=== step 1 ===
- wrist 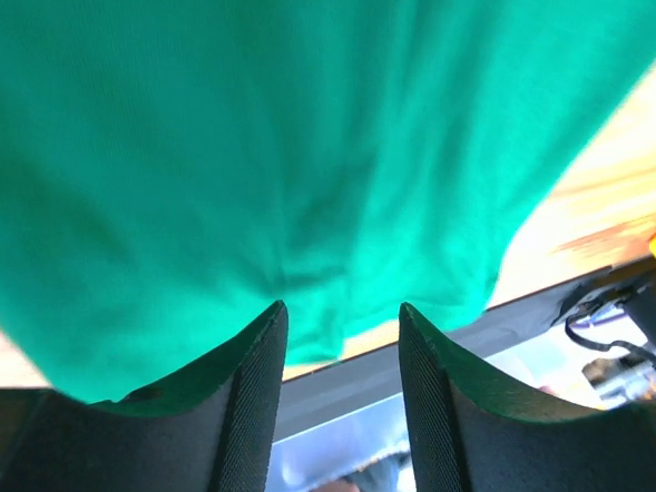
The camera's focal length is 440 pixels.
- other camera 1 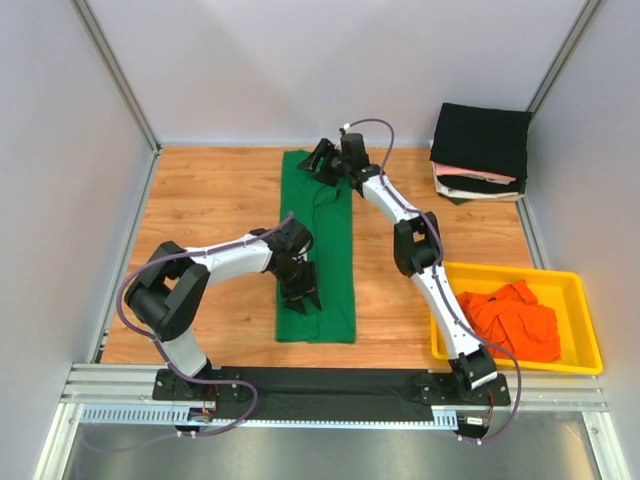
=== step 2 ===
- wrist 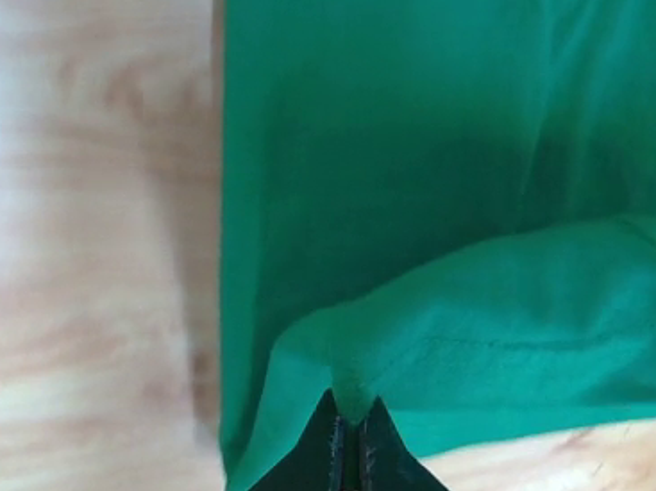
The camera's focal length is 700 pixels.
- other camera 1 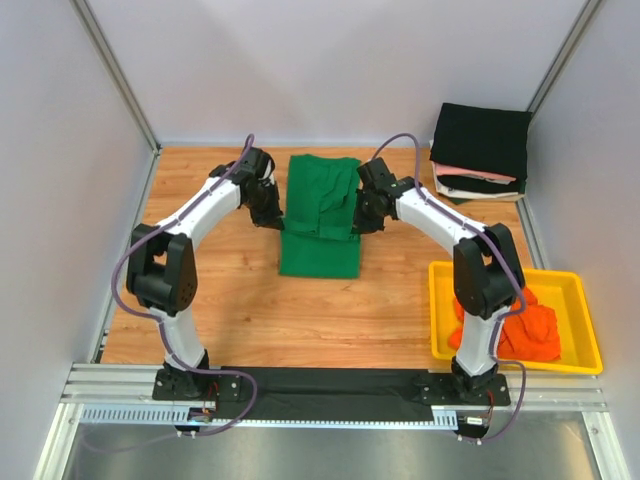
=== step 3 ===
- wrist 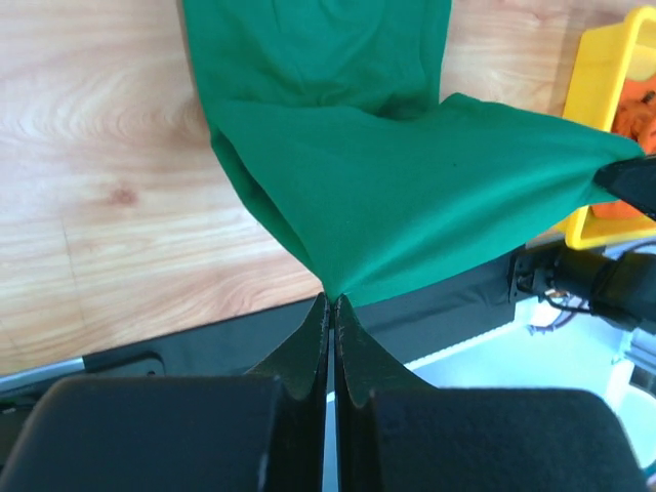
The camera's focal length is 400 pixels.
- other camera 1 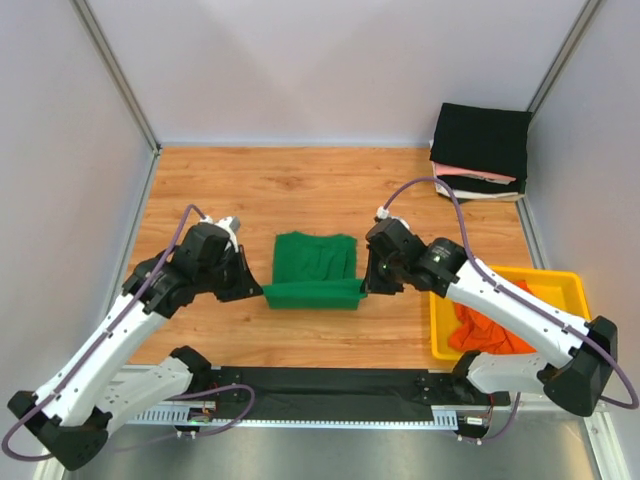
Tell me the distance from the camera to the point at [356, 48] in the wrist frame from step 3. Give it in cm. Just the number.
31.3
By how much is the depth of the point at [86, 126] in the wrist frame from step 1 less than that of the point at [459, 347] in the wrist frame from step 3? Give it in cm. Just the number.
40.9
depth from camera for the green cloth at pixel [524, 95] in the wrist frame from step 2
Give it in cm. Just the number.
23.1
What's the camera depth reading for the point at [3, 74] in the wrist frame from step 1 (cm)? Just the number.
8.5
